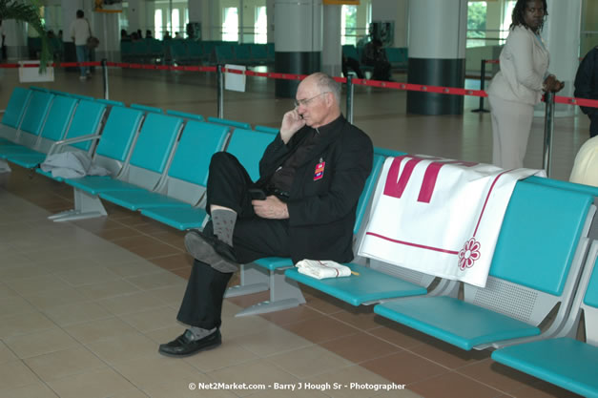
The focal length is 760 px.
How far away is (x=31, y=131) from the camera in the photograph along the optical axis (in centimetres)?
738

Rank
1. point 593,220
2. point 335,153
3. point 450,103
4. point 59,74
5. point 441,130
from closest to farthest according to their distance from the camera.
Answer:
point 593,220 < point 335,153 < point 441,130 < point 450,103 < point 59,74

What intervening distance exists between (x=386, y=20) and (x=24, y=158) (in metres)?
17.5

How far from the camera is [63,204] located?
20.9ft

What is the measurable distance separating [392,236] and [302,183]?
1.67 ft

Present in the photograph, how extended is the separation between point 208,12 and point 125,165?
23962 mm

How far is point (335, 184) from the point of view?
11.2ft

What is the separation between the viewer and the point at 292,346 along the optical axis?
3.46 metres

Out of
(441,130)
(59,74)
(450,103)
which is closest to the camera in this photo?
(441,130)

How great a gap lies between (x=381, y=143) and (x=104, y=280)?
17.4 feet

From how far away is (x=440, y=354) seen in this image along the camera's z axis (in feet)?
11.1

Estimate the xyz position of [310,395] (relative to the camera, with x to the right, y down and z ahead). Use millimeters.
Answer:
(45, 770, 2961)

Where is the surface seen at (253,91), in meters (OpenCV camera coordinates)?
(-1.02, -2.41, 16.89)

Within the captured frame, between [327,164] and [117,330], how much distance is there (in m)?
1.28

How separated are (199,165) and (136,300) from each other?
1.10 meters

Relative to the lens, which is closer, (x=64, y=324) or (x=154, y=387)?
(x=154, y=387)

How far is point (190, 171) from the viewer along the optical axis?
489 cm

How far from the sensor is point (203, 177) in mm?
4773

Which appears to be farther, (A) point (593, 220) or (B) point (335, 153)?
(B) point (335, 153)

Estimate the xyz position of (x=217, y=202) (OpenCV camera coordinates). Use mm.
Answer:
(-368, 17, 3428)

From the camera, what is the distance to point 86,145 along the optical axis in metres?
6.39

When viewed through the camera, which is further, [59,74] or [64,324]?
[59,74]

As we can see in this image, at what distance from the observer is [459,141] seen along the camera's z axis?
9.33m
